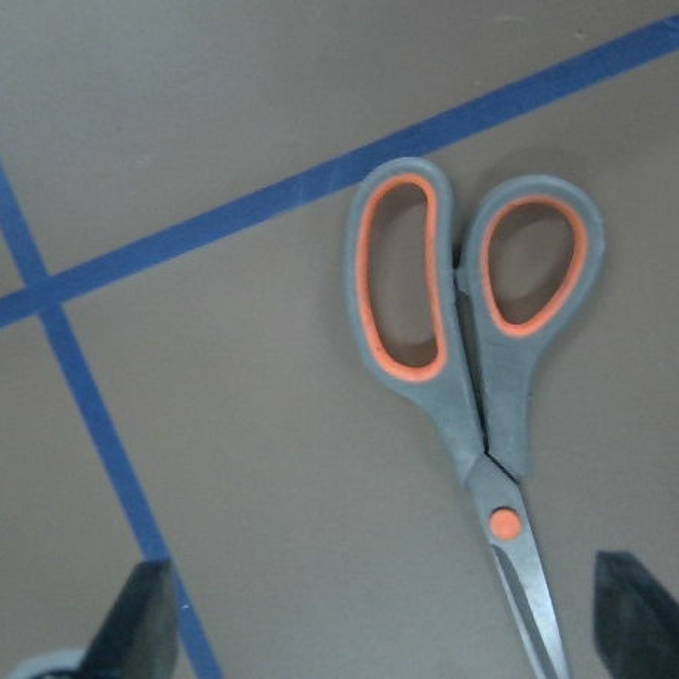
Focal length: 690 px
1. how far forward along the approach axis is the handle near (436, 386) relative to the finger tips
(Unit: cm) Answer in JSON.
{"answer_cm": 6.0}
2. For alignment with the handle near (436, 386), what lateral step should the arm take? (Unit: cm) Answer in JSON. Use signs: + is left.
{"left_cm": -2.1}
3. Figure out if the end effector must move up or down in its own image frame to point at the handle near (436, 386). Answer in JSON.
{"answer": "up"}
